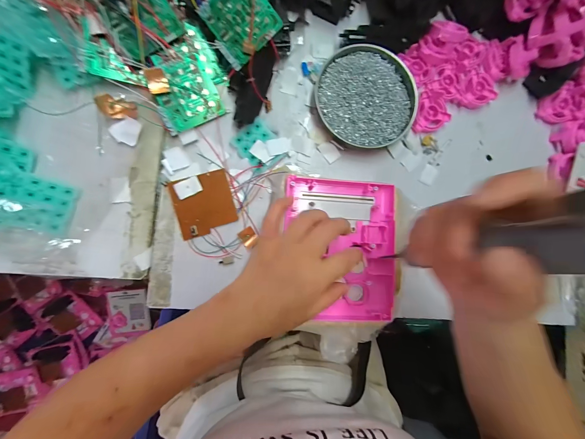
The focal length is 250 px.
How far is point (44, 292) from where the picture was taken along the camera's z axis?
0.843m

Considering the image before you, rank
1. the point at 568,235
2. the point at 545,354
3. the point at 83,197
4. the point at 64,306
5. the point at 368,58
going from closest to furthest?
the point at 568,235, the point at 545,354, the point at 83,197, the point at 368,58, the point at 64,306

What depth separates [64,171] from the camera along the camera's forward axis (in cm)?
28.8

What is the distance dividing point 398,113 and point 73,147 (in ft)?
1.336

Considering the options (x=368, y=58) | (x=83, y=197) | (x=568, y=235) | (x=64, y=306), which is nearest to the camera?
(x=568, y=235)

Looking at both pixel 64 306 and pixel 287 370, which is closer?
pixel 287 370

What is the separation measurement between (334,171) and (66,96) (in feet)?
1.129

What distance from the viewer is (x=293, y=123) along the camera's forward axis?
0.334 m

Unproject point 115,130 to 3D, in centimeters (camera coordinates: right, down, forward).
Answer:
(-21.1, -10.6, 29.3)

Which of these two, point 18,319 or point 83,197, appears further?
point 18,319

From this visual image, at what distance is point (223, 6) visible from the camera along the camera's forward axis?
0.274 m

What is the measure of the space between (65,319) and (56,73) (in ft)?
2.940

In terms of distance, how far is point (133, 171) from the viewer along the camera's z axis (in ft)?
0.985

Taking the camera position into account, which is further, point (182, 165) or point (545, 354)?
point (182, 165)

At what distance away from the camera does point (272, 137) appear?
12.72 inches

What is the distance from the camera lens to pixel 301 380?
1.113 ft

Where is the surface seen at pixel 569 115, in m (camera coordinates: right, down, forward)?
(0.415, -0.156, 0.370)

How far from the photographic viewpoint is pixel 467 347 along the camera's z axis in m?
0.241

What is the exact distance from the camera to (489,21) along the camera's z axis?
1.147ft

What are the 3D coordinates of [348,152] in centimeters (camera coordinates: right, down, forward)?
(7.7, -9.2, 33.9)

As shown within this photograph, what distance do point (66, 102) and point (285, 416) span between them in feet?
1.436

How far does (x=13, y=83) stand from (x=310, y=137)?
0.343m

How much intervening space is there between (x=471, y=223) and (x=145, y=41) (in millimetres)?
356
